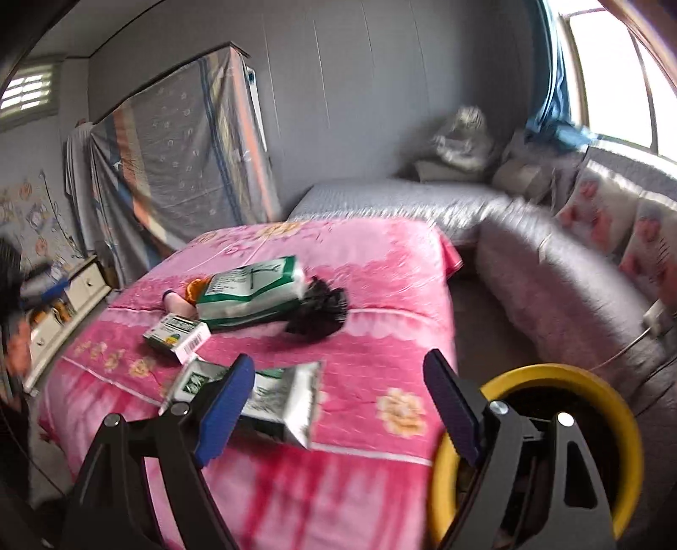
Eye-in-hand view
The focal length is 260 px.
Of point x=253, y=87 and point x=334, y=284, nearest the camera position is point x=334, y=284.
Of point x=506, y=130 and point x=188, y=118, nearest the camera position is point x=188, y=118.
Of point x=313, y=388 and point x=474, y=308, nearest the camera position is point x=313, y=388.
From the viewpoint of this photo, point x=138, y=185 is 1.43 m away.
